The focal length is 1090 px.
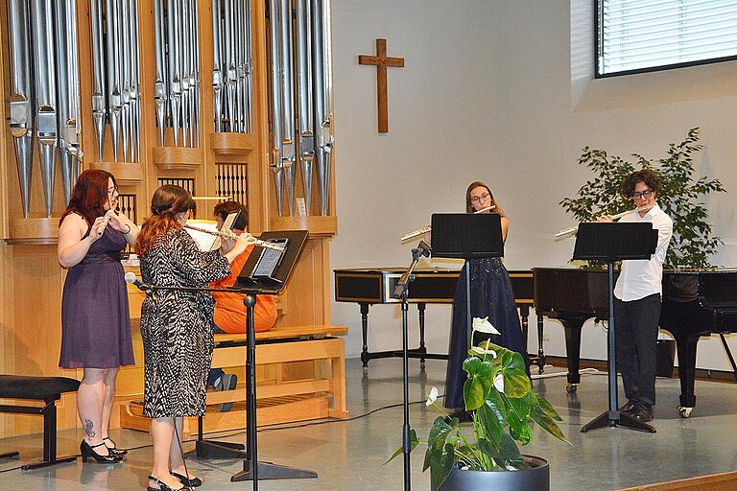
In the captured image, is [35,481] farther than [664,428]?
No

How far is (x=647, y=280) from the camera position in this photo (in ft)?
21.5

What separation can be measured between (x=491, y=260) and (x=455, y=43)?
4.96 m

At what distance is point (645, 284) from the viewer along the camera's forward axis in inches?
259

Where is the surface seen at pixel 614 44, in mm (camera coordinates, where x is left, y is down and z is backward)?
(-2343, -1914, -10383)

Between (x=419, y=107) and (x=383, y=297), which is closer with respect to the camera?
(x=383, y=297)

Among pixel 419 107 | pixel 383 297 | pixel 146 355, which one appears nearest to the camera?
pixel 146 355

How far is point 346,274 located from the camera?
30.8 ft

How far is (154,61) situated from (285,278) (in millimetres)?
2718

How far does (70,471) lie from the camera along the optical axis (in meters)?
5.63

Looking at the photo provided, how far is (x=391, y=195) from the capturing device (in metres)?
10.8

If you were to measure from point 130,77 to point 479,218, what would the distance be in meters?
2.39

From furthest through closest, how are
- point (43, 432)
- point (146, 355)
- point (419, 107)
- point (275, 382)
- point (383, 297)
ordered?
1. point (419, 107)
2. point (383, 297)
3. point (275, 382)
4. point (43, 432)
5. point (146, 355)

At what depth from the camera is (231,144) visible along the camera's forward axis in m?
7.24

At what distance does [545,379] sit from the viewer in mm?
8852

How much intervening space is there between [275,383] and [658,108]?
4.45m

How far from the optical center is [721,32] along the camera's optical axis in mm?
9414

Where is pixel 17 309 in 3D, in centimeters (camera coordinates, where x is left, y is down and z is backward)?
(214, 39, -666)

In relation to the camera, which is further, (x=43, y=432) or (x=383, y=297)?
(x=383, y=297)

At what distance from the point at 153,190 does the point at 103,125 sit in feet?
1.78

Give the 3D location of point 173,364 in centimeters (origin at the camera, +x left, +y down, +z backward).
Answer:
(88, 54, -490)

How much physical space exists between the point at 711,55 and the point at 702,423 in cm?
403

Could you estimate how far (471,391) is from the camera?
10.6 ft
